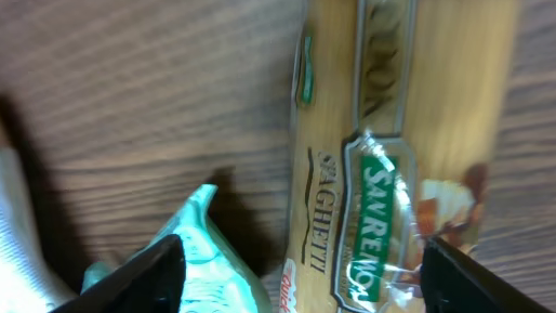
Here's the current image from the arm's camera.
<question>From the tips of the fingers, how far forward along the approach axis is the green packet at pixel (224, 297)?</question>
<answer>Around 1.7 in</answer>
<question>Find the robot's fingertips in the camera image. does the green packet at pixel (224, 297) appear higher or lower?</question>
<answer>Lower</answer>
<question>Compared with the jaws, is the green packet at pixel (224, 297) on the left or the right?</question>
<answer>Left</answer>
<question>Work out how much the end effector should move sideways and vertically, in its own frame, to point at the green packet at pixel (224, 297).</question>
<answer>Left: 1.4 in, down: 2.7 in</answer>
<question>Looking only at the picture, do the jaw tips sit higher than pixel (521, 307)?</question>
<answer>Yes</answer>
